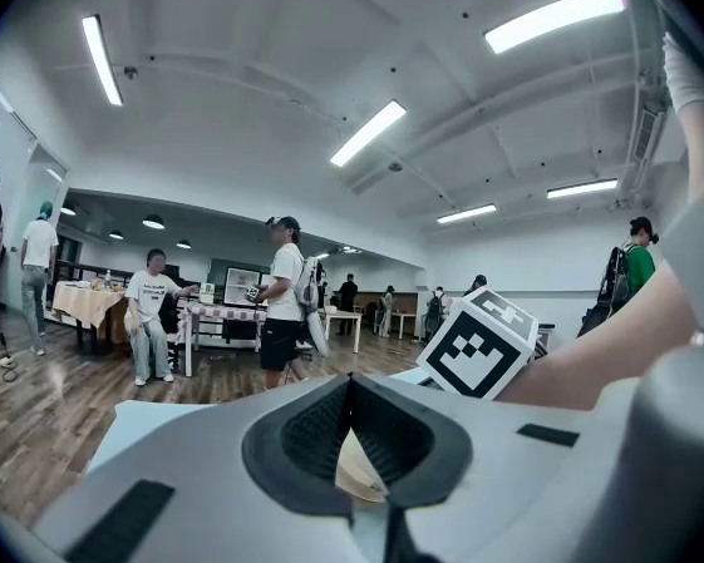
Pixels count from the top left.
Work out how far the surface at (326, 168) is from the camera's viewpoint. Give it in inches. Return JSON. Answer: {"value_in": 135.1}
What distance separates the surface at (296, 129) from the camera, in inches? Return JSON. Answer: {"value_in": 100.4}
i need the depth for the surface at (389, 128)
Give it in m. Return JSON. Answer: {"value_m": 2.384}
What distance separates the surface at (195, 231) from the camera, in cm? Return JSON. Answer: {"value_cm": 440.2}
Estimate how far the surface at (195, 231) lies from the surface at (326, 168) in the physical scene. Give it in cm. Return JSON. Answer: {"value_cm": 419.8}
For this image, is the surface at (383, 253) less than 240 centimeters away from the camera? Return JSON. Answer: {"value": false}
